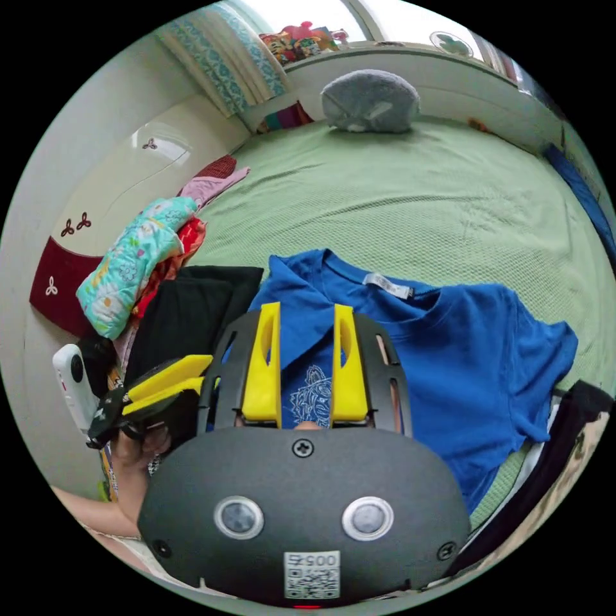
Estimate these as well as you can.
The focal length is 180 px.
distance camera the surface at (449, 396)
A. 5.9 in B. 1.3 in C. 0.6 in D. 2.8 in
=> A
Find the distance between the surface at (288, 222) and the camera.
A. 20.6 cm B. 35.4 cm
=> B
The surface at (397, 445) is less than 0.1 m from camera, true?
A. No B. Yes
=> B
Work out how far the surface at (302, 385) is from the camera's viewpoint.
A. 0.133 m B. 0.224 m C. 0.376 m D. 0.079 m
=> B
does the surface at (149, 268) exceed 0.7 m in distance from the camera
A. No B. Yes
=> A
